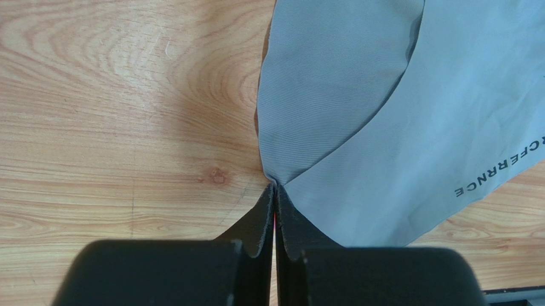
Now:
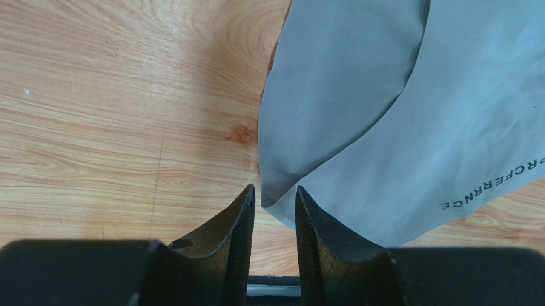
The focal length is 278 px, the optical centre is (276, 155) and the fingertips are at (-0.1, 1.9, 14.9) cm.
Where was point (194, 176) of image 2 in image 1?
[170, 221]
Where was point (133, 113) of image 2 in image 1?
[100, 166]
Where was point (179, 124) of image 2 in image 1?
[149, 172]
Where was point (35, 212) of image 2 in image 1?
[4, 273]
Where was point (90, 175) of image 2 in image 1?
[60, 230]
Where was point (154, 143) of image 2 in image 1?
[125, 192]
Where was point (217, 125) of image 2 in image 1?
[188, 169]
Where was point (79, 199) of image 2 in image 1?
[51, 255]
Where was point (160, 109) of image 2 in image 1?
[127, 160]
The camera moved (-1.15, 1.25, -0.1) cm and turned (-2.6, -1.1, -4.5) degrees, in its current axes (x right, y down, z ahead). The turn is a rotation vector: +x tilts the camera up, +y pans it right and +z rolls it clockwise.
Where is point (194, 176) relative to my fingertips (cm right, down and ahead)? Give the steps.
In image 1: (170, 221)
Lens distortion: small
Without the rotation = (170, 221) rotated by (2.6, 1.1, 4.5) degrees = (173, 199)
Shift in y = 199 - 176 = 23 px
Pixels from centre = 199 - 155 = 44 px
Depth = (focal length * move down - pixels from centre * move ahead) / shift = (278 * 1.25 - 44 * (-0.1)) / 23 = (347.5 - (-4.4)) / 23 = 351.9 / 23 = 15.3 cm
Right of the camera = (x - centre x) * depth / focal length = (194 - 276) * 15.3 / 278 = -4.5 cm
Down from the camera = (y - centre y) * depth / focal length = (176 - 155) * 15.3 / 278 = 1.2 cm
Offset = (right, down, depth) - fingertips = (-4.5, 1.2, 15.3) - (-0.1, 1.9, 14.9) = (-4.4, -0.7, 0.4) cm
If I closed now, would that point be between the fingertips? maybe
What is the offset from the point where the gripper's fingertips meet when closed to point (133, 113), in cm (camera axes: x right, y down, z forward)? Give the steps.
In image 1: (100, 166)
Lens distortion: small
Without the rotation = (100, 166) rotated by (2.6, 1.1, 4.5) degrees = (107, 140)
Shift in y = 140 - 113 = 27 px
Pixels from centre = 140 - 155 = -15 px
Depth = (focal length * move down - pixels from centre * move ahead) / shift = (278 * 1.25 - (-15) * (-0.1)) / 27 = (347.5 - 1.5) / 27 = 346 / 27 = 12.8 cm
Right of the camera = (x - centre x) * depth / focal length = (133 - 276) * 12.8 / 278 = -6.6 cm
Down from the camera = (y - centre y) * depth / focal length = (113 - 155) * 12.8 / 278 = -1.9 cm
Offset = (right, down, depth) - fingertips = (-6.6, -1.9, 12.8) - (-0.1, 1.9, 14.9) = (-6.5, -3.8, -2.1) cm
If I closed now, would that point be between the fingertips? no
